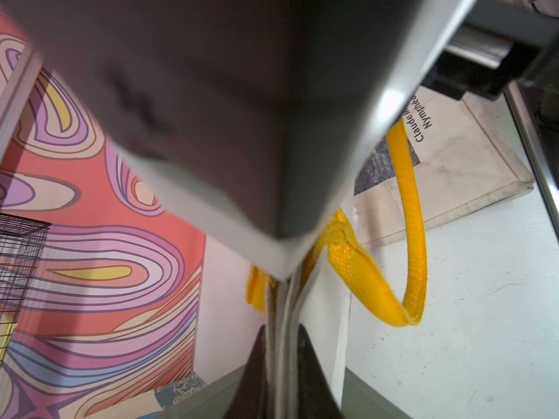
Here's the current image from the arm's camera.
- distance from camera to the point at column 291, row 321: 3 inches
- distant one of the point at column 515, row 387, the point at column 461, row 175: the point at column 461, row 175
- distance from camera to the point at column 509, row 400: 11 inches
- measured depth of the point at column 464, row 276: 13 inches
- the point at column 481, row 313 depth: 12 inches
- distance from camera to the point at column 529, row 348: 11 inches
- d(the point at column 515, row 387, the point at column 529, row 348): 2 inches
